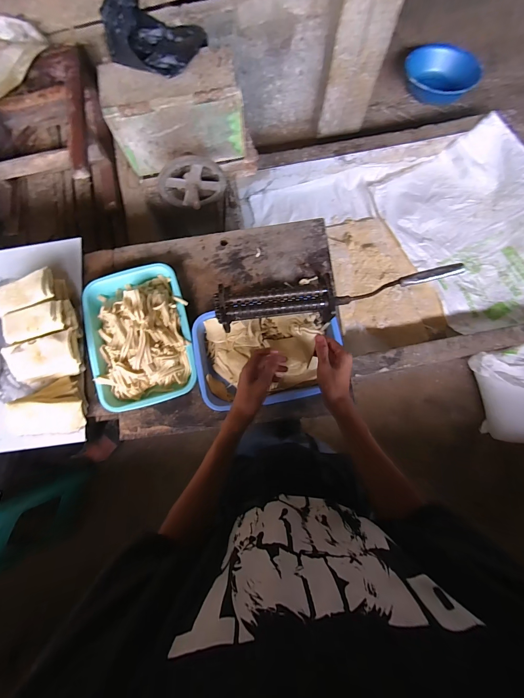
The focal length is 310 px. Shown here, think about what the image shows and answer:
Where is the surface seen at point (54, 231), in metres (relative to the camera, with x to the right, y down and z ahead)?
(-0.808, -0.458, 1.209)

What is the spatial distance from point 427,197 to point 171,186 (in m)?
1.41

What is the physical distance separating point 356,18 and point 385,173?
2.116 feet

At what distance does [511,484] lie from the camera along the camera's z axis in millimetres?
1524

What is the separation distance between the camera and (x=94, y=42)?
123.1cm

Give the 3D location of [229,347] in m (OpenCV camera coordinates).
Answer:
(-0.071, -0.003, 0.679)

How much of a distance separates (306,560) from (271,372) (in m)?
0.28

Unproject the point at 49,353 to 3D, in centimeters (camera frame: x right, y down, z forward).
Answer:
(-44.4, 1.0, 64.9)

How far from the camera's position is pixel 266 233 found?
29.85 inches

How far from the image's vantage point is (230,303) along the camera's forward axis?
0.47 meters

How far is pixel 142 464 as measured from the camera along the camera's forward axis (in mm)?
1576

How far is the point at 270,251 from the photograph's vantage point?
756 mm

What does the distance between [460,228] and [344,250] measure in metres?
0.66

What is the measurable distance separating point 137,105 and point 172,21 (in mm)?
824

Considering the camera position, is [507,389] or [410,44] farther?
[410,44]

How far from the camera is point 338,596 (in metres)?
0.26

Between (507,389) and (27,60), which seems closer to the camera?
(27,60)

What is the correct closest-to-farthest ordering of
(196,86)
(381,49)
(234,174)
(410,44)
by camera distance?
(196,86) < (234,174) < (381,49) < (410,44)

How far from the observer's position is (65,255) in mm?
763

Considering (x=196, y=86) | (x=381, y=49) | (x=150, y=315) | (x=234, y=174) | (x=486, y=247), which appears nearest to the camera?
(x=150, y=315)

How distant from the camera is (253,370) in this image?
1.791ft

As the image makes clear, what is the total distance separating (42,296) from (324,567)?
697 mm

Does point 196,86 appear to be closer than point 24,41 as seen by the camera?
Yes
